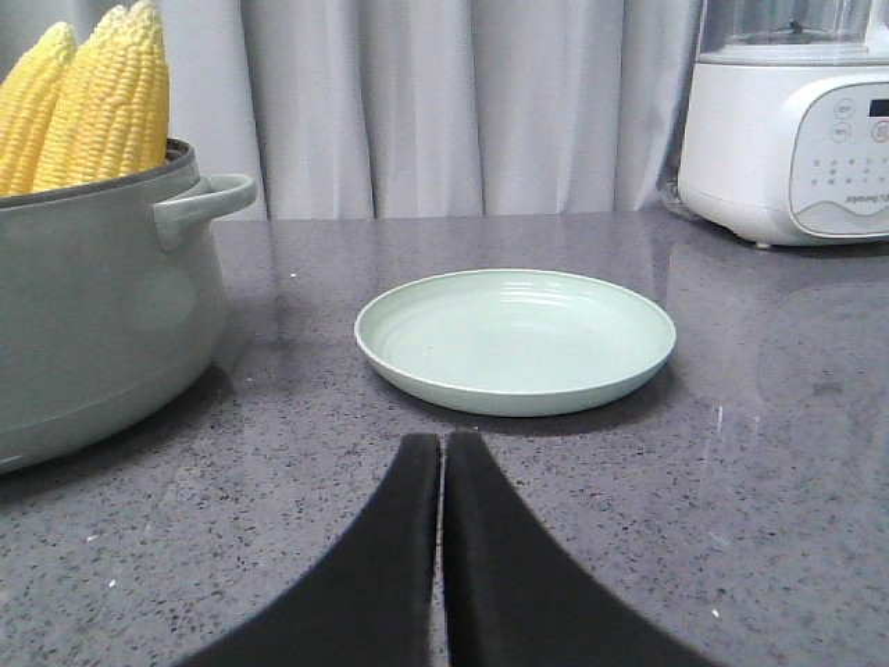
Input: How far forward along the approach axis does the green plate near column 492, row 341 sit relative to the gripper's fingertips? Use centimetres. Round it. Spell it out.
Output: Thirty-two centimetres
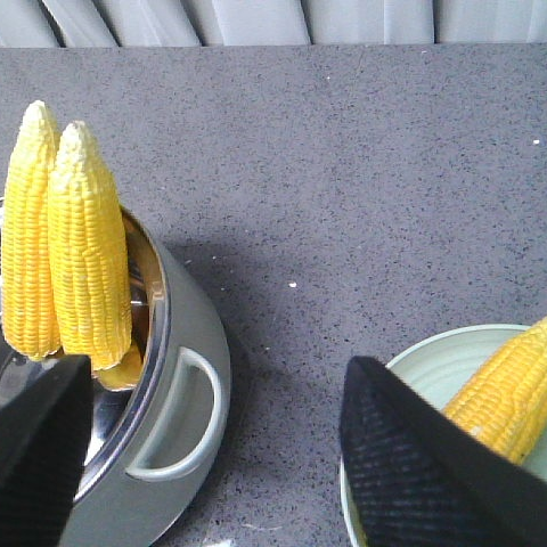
Input: How far forward along the approach axis does the cob near column 503, row 407 sit relative to the gripper's fingertips? Use centimetres. Round it. Spell it out.
Output: Sixteen centimetres
